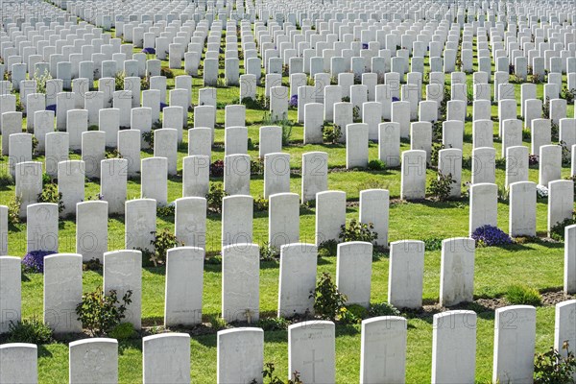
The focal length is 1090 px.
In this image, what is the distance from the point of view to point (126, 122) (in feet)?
72.3

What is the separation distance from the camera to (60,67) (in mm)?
25562

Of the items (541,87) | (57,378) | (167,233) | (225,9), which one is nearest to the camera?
(57,378)

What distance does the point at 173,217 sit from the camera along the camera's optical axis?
1683 centimetres

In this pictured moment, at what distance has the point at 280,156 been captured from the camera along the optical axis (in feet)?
58.4

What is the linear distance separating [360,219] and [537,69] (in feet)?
45.7

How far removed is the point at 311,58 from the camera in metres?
26.9

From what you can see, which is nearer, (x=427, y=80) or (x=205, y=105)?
(x=205, y=105)

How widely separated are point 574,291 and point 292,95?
1161 centimetres

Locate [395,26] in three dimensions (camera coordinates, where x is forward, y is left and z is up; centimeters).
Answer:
(3328, -327, 506)

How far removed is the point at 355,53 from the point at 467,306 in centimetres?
1570

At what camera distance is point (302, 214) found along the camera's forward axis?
17.3 m

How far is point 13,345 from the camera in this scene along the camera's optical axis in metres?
10.2

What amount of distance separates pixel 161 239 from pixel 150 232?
20 cm

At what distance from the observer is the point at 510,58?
30141 millimetres

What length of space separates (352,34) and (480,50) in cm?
413

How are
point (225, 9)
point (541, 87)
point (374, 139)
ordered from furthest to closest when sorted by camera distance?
point (225, 9) > point (541, 87) > point (374, 139)

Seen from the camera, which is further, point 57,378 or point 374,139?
point 374,139

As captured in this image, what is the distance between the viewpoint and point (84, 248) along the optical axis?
48.4ft

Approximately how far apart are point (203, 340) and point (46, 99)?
39.4 ft

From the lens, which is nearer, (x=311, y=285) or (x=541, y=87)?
(x=311, y=285)

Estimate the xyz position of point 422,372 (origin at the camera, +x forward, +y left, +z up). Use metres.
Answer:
(11.72, -1.45, -1.94)

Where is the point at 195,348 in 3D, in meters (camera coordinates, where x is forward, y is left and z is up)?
(12.19, 1.04, -1.75)
